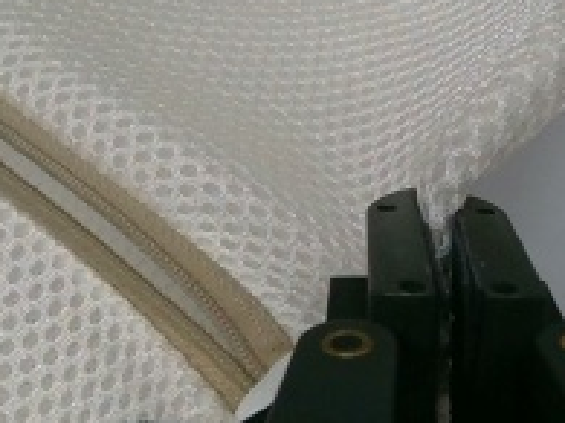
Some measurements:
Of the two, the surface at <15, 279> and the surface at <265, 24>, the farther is the surface at <265, 24>.
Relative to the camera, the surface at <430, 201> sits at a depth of 0.10 meters.
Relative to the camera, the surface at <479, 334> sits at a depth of 0.07 meters.
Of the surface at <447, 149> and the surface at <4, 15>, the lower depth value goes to the surface at <447, 149>.
